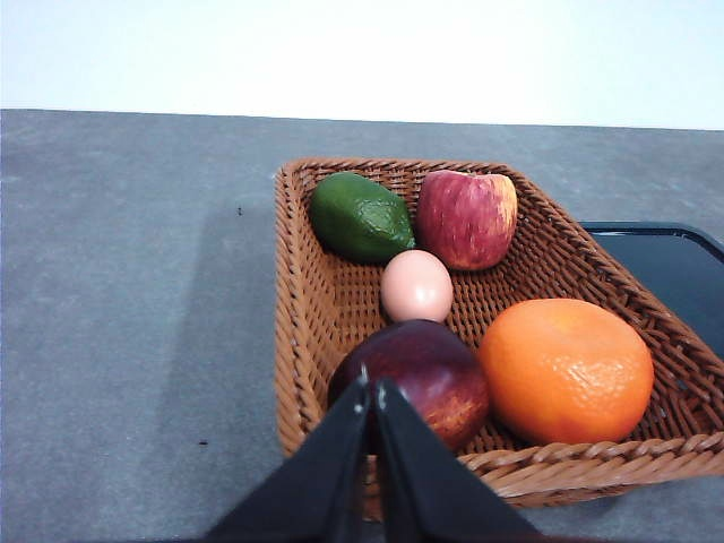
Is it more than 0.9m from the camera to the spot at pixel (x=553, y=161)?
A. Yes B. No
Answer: B
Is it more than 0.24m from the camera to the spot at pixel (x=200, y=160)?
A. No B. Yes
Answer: B
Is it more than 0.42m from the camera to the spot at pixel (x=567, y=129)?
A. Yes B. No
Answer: A
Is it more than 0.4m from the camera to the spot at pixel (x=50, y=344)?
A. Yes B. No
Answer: B
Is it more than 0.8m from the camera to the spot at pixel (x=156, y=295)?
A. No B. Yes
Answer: A
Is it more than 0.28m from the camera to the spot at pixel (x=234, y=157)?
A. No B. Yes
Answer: B
